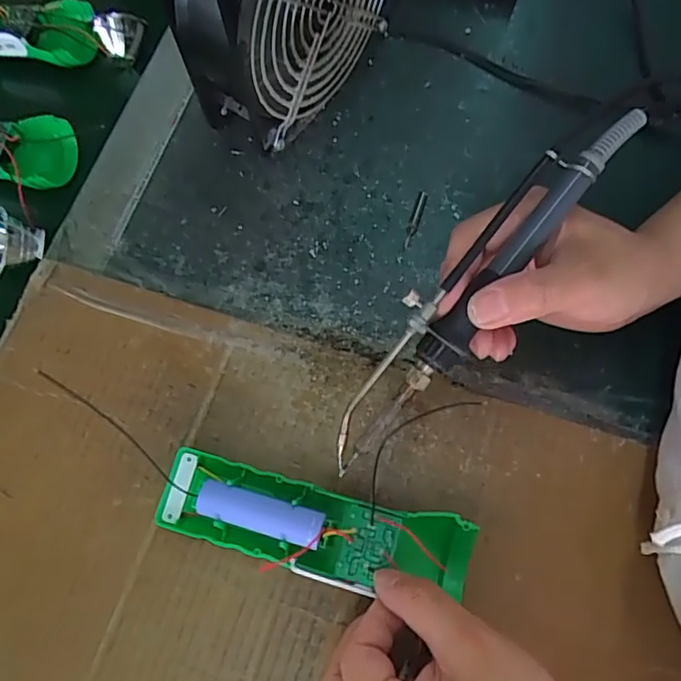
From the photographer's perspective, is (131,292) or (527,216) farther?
(131,292)

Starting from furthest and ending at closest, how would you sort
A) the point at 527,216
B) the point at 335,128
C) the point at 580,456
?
the point at 335,128 → the point at 580,456 → the point at 527,216

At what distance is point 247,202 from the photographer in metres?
0.37

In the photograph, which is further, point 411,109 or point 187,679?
point 411,109

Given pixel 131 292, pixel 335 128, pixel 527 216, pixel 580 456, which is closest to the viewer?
pixel 527 216

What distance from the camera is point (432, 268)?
0.36m

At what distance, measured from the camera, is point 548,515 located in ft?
1.00

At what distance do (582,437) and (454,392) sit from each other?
7.4cm

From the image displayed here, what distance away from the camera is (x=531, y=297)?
0.805 ft

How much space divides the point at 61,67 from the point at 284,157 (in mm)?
166

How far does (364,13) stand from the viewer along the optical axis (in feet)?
1.14

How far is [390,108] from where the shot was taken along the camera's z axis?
388 mm

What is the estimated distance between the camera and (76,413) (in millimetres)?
322

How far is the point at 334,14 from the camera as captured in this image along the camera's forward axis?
0.32 m

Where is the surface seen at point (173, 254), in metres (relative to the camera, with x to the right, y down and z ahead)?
(-0.106, -0.055, 0.360)

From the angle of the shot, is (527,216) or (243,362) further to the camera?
(243,362)

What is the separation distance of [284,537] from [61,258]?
0.722ft

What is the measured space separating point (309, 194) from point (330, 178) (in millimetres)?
18

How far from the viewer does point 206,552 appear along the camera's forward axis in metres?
0.29

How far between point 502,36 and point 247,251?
235 millimetres

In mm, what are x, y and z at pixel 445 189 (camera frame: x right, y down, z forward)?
(69, -99, 373)

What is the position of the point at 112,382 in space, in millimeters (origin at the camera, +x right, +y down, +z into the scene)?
(-132, 24, 330)

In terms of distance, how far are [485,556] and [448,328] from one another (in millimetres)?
127
